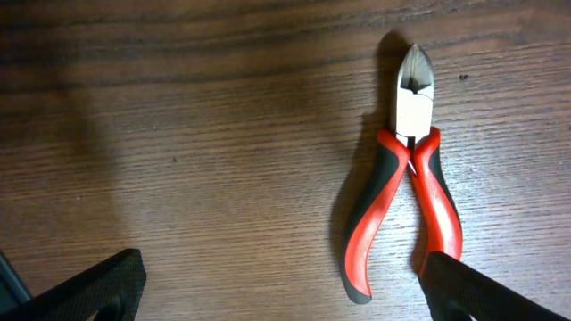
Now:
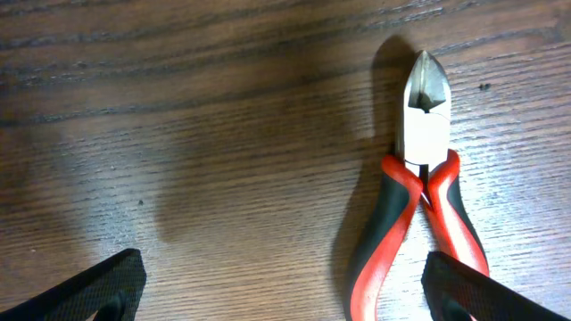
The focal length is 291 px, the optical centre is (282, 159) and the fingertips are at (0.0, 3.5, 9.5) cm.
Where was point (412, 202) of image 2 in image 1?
[400, 169]
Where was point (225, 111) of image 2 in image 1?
[252, 85]
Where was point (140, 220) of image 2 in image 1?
[172, 176]
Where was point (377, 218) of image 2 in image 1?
[371, 184]
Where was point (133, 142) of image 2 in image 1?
[174, 107]
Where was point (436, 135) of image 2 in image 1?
[422, 113]
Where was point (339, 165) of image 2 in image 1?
[342, 136]
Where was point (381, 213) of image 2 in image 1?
[374, 180]
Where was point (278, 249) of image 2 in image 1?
[286, 208]
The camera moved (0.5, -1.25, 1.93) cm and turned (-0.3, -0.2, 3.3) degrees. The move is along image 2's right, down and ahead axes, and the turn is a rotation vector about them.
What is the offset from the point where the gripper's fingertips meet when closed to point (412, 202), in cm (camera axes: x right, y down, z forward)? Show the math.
In image 1: (400, 169)
Lens distortion: small
Corrected for the turn = (400, 169) rotated by (0.3, 0.2, -3.3) degrees = (402, 161)
Parallax in y = 161 − 202 = -41 px
Pixels from centre = 161 − 159 = 2 px
Depth = (focal length × move down − pixels from centre × move ahead) / parallax = (291 × (-1.25) − 2 × 1.93) / (-41) = (-363.75 − 3.86) / (-41) = -367.61 / (-41) = 9.0 cm
Right of the camera = (x − centre x) × depth / focal length = (412 − 282) × 9.0 / 291 = 4.0 cm
Down from the camera = (y − centre y) × depth / focal length = (202 − 159) × 9.0 / 291 = 1.3 cm
Offset = (right, down, depth) − fingertips = (4.0, 1.3, 9.0) − (0.0, 3.5, 9.5) = (4.0, -2.2, -0.5) cm
Between the fingers? no
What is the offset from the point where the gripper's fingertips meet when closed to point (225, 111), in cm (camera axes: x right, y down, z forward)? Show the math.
In image 1: (252, 85)
Lens distortion: small
Corrected for the turn = (252, 85) rotated by (0.3, 0.2, -3.3) degrees = (249, 85)
Parallax in y = 85 − 111 = -26 px
Pixels from centre = 85 − 159 = -74 px
Depth = (focal length × move down − pixels from centre × move ahead) / parallax = (291 × (-1.25) − (-74) × 1.93) / (-26) = (-363.75 − (-142.82)) / (-26) = -220.93 / (-26) = 8.5 cm
Right of the camera = (x − centre x) × depth / focal length = (225 − 282) × 8.5 / 291 = -1.7 cm
Down from the camera = (y − centre y) × depth / focal length = (111 − 159) × 8.5 / 291 = -1.4 cm
Offset = (right, down, depth) − fingertips = (-1.7, -1.4, 8.5) − (0.0, 3.5, 9.5) = (-1.7, -4.9, -1.0) cm
Between the fingers? no
